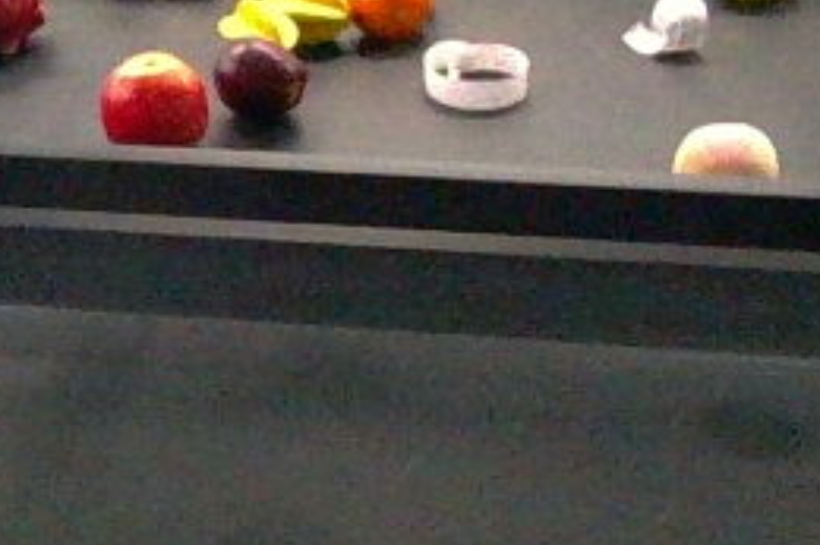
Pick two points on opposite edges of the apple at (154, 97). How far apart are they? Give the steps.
Real size ≈ 8.9 cm
Edge pixels: (102, 97), (206, 97)
Size in the image = 206 - 102 = 104 px
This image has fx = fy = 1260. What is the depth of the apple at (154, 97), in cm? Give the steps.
Depth = focal length · real size / size in the image = 1260 · 8.9 / 104 = 107.8 cm
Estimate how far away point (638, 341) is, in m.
0.83
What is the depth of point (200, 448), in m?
0.77
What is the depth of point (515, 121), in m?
1.12
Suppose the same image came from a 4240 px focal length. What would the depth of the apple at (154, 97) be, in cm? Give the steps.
Depth = focal length · real size / size in the image = 4240 · 8.9 / 104 = 362.8 cm
